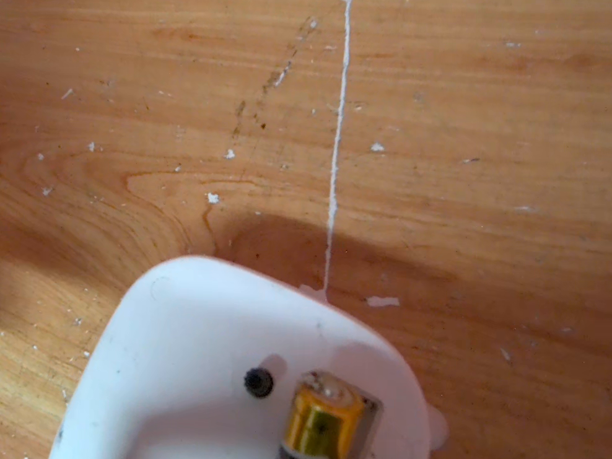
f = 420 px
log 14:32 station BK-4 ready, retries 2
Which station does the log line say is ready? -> Station BK-4
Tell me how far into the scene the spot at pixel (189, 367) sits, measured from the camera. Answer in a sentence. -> The spot at pixel (189, 367) lies at roughly 10.2 centimeters from the camera.
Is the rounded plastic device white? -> Yes, the rounded plastic device is white.
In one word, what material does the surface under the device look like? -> Wood
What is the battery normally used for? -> Powering small electronic devices
